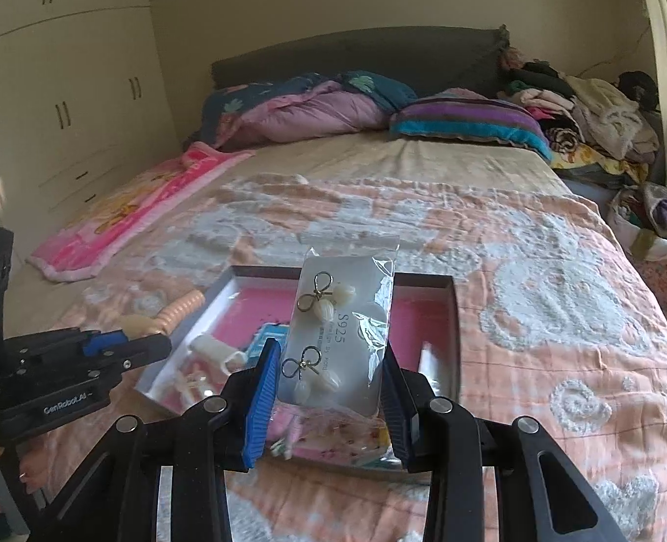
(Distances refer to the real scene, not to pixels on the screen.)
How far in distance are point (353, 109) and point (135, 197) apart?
963mm

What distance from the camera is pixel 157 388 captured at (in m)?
0.273

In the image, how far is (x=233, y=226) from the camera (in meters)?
0.594

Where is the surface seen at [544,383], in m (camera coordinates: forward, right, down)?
(0.230, 0.210, 0.111)

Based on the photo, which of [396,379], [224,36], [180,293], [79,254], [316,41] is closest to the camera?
[396,379]

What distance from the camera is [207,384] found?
26.4cm

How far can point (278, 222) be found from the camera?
0.572m

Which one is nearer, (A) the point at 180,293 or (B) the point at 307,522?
(B) the point at 307,522

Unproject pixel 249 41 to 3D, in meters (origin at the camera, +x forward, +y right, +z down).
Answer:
(1.809, -0.651, -1.825)

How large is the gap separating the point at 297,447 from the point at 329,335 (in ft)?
0.461

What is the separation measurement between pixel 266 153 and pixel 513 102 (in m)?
1.240

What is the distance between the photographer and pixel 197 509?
0.135ft

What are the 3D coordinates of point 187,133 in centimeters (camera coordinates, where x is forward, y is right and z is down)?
(244.8, -141.0, -133.9)

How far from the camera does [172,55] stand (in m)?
1.968

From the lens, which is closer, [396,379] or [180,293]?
[396,379]

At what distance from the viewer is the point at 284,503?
0.615 ft

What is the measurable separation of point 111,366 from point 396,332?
272 mm

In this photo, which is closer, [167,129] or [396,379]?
[396,379]

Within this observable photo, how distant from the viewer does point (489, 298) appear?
0.341 meters

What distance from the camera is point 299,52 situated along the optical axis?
1.699 meters

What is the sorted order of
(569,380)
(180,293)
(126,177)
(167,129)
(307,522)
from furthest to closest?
1. (167,129)
2. (126,177)
3. (180,293)
4. (569,380)
5. (307,522)

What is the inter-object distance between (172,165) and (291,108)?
2.293ft

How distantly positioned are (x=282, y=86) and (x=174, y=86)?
1.822m
